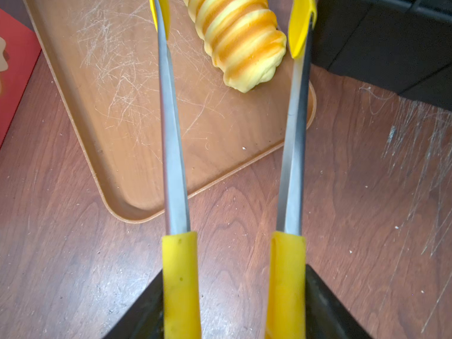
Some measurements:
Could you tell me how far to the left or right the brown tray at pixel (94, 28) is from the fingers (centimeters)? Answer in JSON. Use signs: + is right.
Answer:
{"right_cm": -15.7}
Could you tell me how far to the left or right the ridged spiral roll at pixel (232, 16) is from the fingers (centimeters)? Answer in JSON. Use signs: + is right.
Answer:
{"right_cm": -0.6}
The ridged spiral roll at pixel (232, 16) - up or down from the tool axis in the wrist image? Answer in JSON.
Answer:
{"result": "up"}
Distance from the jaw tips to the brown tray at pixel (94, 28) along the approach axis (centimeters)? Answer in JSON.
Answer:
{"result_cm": 18.9}
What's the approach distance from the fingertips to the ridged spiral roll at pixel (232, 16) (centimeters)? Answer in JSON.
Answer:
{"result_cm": 13.2}
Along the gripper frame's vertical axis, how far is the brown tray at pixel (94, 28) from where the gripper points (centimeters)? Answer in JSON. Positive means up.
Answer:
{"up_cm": 11.4}
